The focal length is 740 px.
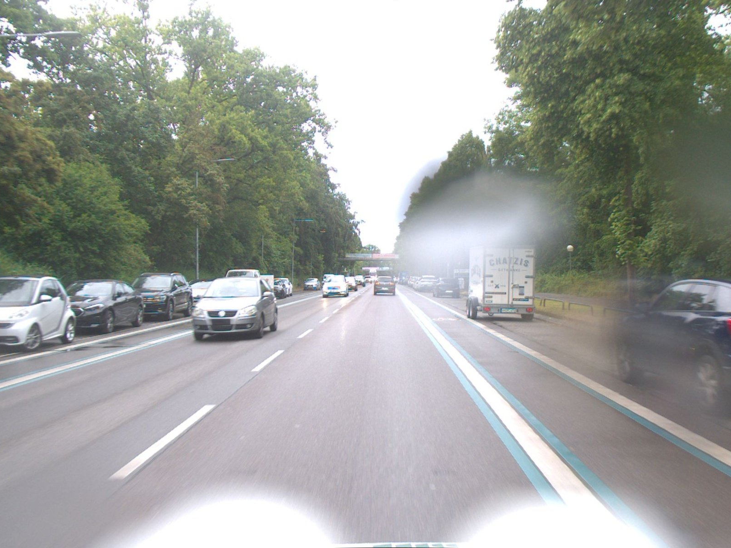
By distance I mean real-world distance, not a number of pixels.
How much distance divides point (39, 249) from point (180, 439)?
77.2ft

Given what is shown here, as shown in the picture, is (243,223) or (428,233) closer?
(243,223)

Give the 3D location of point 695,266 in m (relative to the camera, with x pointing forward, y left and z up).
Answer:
(28.77, -13.06, 0.27)

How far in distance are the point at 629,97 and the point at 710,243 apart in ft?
40.3

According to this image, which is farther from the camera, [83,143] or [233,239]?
[233,239]

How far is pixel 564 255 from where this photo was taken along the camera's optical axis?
6371 centimetres

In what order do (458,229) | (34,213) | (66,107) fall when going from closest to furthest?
(34,213), (66,107), (458,229)

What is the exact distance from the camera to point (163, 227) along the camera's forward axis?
40.3 meters

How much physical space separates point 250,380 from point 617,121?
43.2 feet

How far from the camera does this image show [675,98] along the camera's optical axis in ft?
66.8

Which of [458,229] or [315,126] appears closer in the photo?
[315,126]

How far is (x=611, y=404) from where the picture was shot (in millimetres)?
8756

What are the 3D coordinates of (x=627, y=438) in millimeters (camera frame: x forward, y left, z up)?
(6963, -2506, -1498)

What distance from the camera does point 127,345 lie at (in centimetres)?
1697

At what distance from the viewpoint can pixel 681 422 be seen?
307 inches

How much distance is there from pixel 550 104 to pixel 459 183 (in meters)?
35.0

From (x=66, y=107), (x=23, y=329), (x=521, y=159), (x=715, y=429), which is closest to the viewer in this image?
(x=715, y=429)

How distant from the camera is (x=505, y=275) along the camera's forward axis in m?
25.3

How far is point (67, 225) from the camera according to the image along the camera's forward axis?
2729 centimetres

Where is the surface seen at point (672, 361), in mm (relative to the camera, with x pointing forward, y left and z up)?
(9246, -3900, -1061)

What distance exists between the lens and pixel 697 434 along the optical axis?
7.07 metres

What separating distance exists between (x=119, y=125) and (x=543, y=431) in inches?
1371

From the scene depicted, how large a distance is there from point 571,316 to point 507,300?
2.29m
